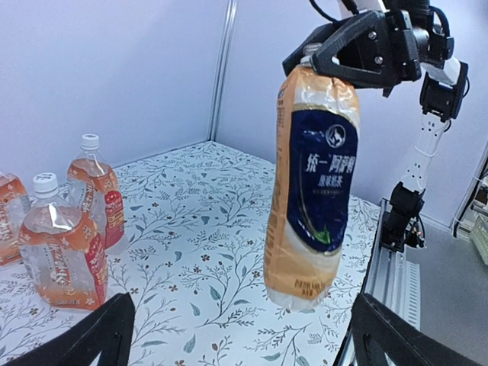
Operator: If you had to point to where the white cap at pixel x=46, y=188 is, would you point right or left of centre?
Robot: left
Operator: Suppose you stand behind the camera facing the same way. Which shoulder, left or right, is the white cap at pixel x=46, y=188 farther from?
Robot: right
